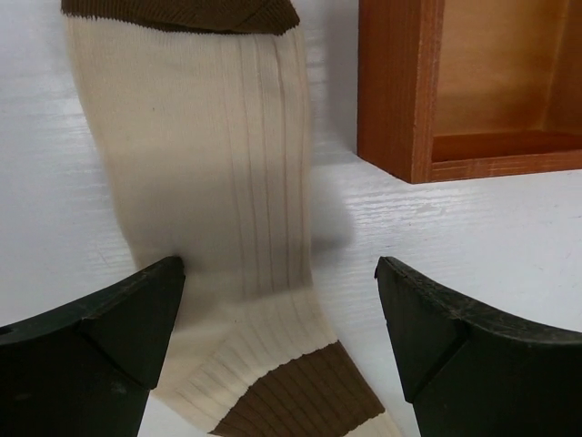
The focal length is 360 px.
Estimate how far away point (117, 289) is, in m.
0.105
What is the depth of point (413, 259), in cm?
17.3
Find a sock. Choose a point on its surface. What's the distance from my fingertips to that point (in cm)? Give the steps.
Where the fingertips would meet: at (279, 262), depth ≈ 14.9 cm
Sock: at (193, 86), depth ≈ 12.6 cm
Ahead = object depth - fingertip depth = 12.6 - 14.9 = -2.3 cm
Right of the fingertips ≈ -3.0 cm
Down from the fingertips ≈ -6.5 cm
Total distance = sqrt(ahead^2 + right^2 + down^2) = sqrt((-2.3)^2 + (-3.0)^2 + (-6.5)^2) = 7.5 cm
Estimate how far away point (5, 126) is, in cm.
12.4
